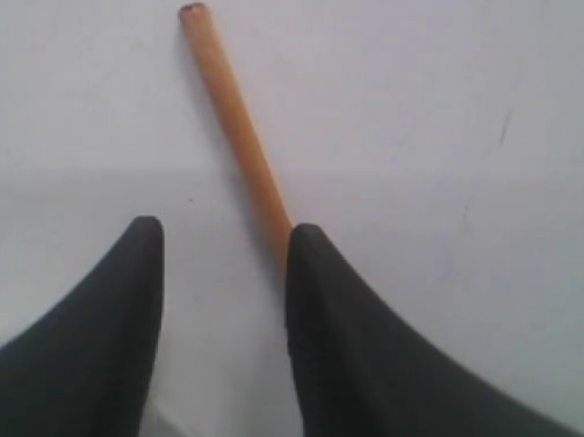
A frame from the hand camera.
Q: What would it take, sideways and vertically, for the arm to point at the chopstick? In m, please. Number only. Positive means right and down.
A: 0.001, -0.028
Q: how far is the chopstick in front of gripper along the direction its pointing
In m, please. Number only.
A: 0.031
